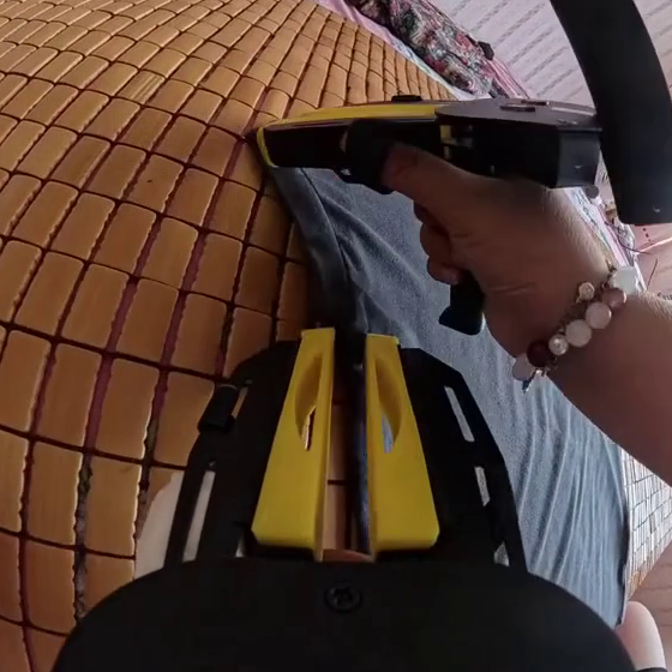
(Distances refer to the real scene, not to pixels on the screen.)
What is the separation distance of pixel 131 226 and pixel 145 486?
0.117 meters

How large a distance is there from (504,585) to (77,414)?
14.4 cm

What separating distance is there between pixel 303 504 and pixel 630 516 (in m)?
0.584

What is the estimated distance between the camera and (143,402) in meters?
0.123

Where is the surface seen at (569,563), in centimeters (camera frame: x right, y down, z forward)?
(21.8, 22.0, 23.0)

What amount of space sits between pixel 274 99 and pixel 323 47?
0.548ft

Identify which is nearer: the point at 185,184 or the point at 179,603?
the point at 179,603

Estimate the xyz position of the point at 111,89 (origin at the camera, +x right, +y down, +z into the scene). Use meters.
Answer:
(-0.149, -0.157, 0.155)

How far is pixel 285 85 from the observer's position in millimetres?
237

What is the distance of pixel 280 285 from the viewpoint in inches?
6.90

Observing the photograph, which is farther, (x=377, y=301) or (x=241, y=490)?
(x=377, y=301)

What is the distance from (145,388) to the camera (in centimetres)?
12.5

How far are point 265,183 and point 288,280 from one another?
68 mm

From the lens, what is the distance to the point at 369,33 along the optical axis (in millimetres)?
389

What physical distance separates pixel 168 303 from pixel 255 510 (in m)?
0.109

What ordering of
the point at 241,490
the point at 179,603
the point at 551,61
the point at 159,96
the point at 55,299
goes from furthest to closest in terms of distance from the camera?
1. the point at 551,61
2. the point at 159,96
3. the point at 55,299
4. the point at 241,490
5. the point at 179,603

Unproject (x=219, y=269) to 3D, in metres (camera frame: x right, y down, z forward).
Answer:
(-0.058, -0.033, 0.160)

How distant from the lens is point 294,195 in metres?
0.192

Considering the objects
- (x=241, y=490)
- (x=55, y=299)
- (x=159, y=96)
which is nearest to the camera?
(x=241, y=490)

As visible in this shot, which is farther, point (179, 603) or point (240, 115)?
point (240, 115)

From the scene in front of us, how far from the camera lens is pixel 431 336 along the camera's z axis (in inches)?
8.61

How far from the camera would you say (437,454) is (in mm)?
76

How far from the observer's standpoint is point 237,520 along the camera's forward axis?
6.3 cm
